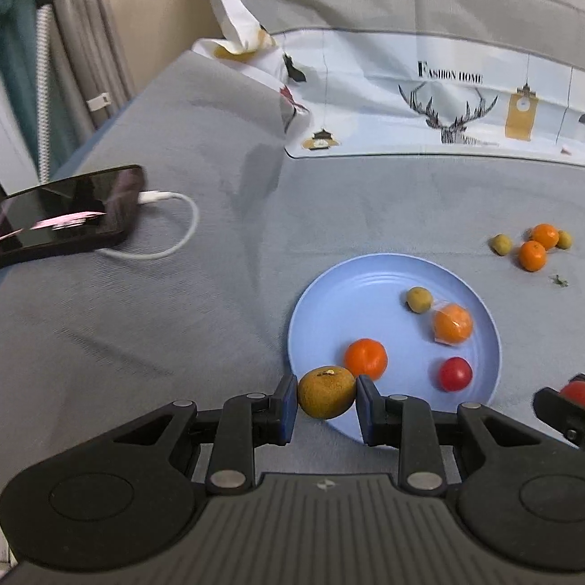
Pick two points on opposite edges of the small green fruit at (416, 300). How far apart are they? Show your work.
True size ≈ 2.8 cm
Edges: (405, 300), (433, 300)
Size in the image = 433 − 405 = 28 px
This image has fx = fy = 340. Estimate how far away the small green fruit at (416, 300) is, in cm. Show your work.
Depth = focal length × true size ÷ size in the image = 340 × 2.8 ÷ 28 = 34.0 cm
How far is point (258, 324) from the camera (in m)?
0.29
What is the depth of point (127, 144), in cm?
23.7
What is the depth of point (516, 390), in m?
0.28
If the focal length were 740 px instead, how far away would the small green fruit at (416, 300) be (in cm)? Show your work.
Depth = focal length × true size ÷ size in the image = 740 × 2.8 ÷ 28 = 74.0 cm
